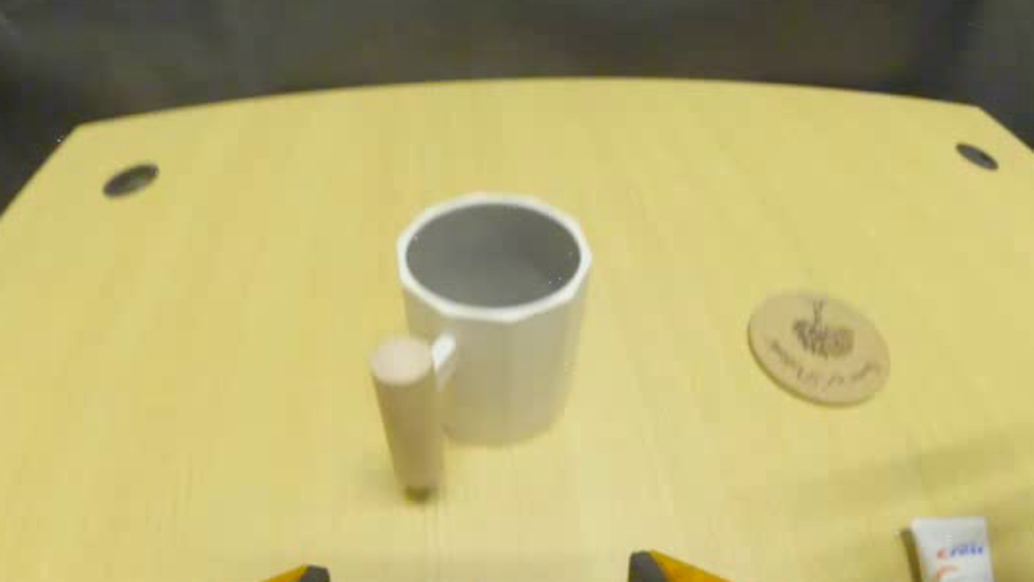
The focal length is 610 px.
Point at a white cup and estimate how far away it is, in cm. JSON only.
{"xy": [495, 257], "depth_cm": 30.3}
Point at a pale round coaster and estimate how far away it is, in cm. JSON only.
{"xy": [813, 338], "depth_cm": 32.9}
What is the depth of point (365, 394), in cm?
32.7
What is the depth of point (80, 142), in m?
0.63
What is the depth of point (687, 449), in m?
0.29
